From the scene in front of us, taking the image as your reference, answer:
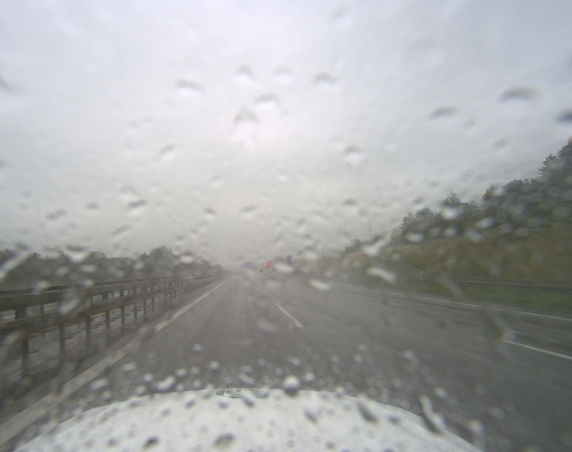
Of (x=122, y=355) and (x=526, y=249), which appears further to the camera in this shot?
(x=526, y=249)

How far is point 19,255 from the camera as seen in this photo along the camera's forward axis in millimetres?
38017

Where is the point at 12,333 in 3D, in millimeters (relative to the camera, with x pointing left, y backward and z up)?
(4653, -4592, -1778)

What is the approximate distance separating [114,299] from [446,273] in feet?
81.4

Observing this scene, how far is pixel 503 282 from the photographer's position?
20502 mm

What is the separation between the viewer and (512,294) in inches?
640

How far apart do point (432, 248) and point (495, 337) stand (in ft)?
101

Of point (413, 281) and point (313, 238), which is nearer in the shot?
point (413, 281)

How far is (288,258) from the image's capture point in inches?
1407

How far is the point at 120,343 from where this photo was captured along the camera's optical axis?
19.7 feet

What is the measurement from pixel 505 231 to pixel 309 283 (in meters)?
17.0

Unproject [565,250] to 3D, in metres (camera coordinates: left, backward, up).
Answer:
(-15.22, -20.45, -1.58)

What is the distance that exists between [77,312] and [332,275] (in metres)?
30.4

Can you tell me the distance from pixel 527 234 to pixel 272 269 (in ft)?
61.7

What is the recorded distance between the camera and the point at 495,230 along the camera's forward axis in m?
30.7

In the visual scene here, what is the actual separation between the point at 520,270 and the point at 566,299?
7815 mm

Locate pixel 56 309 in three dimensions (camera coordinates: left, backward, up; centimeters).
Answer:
(546, -663, -192)

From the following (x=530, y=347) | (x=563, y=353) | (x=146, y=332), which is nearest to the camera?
(x=563, y=353)

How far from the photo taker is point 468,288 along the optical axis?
61.3 ft

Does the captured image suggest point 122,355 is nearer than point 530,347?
Yes

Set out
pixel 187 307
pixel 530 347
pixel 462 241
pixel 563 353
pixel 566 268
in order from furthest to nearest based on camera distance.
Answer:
1. pixel 462 241
2. pixel 566 268
3. pixel 187 307
4. pixel 530 347
5. pixel 563 353

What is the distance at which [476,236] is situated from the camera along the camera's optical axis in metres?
30.1

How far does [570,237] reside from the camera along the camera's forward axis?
2170 cm
